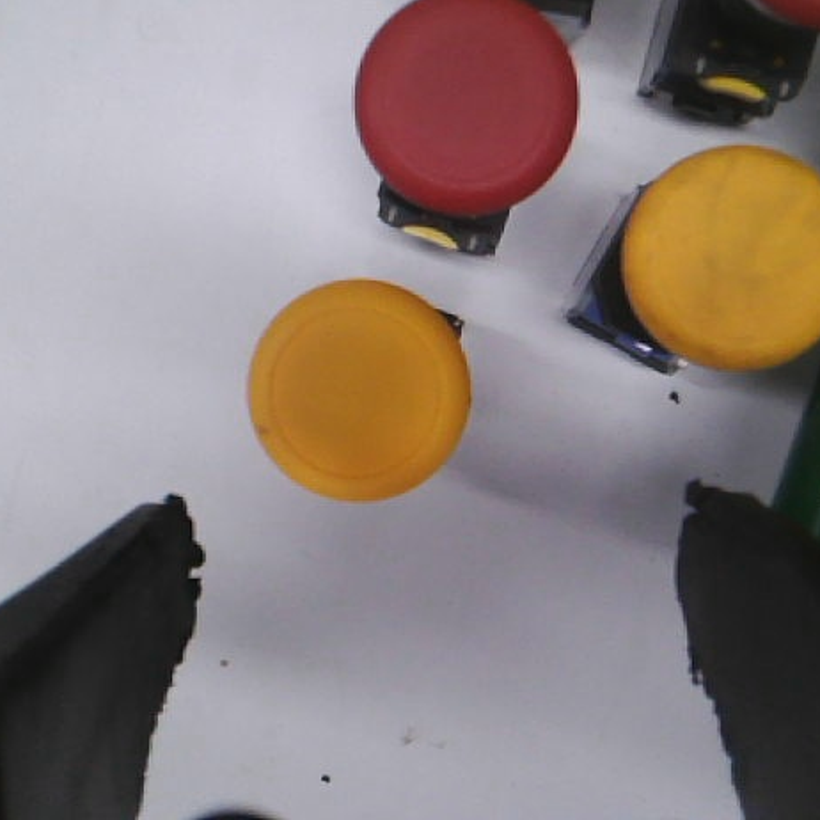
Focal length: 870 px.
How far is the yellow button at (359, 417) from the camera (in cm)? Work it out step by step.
Actual size: about 3.7 cm
Endpoints: (359, 281), (359, 499)
Size in the image = 499 - 281 = 218 px
Distance from the camera = focal length * actual size / size in the image = 870 * 3.7 / 218 = 14.8 cm
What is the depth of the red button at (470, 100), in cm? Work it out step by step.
Actual size: about 3.8 cm
Endpoints: (355, 100), (577, 100)
Size in the image = 577 - 355 = 222 px
Distance from the camera = focal length * actual size / size in the image = 870 * 3.8 / 222 = 14.9 cm
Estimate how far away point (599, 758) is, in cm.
22.5
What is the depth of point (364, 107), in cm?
14.9
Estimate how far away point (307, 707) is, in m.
0.226
